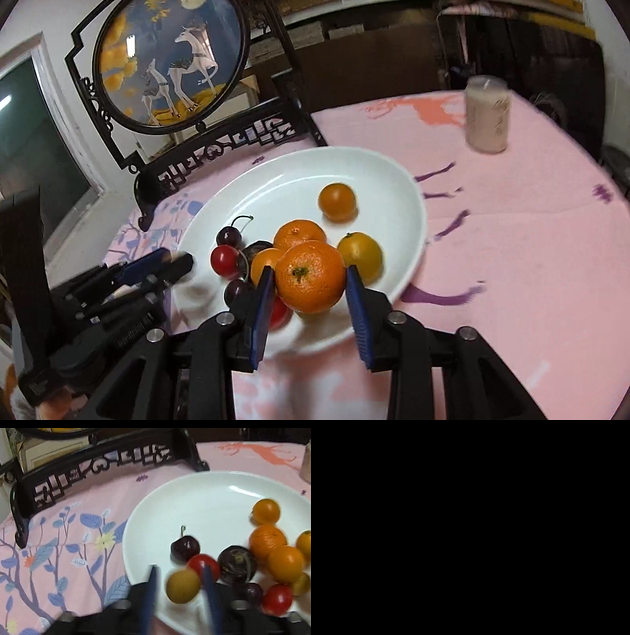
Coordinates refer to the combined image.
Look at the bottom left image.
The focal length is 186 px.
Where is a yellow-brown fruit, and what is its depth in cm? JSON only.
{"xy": [183, 586], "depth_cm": 11.2}
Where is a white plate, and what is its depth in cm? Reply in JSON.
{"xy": [210, 488], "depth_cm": 28.1}
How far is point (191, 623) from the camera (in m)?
0.135
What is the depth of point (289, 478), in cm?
33.8
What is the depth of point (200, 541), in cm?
22.1
